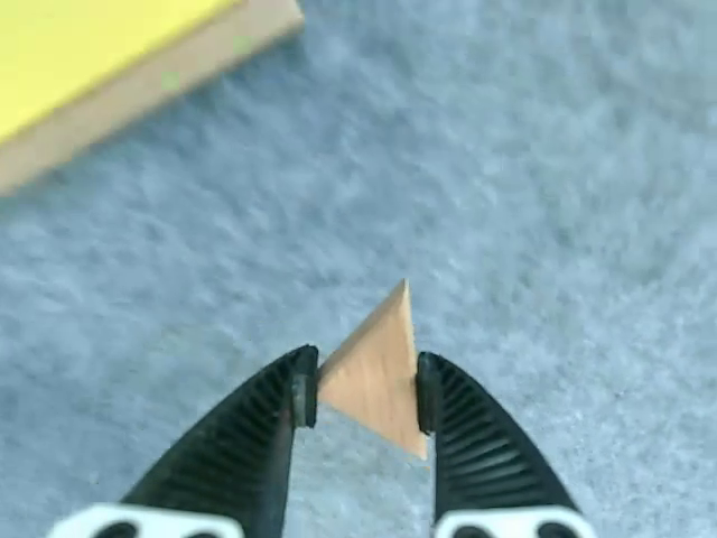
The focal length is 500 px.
| distance from camera to the triangle located at [379, 349] | 0.11 metres |
| distance from camera to pixel [606, 507] | 0.19 metres |
| distance from camera to pixel [6, 49] | 0.12 metres |
| distance from camera to pixel [355, 450] | 0.17 metres |
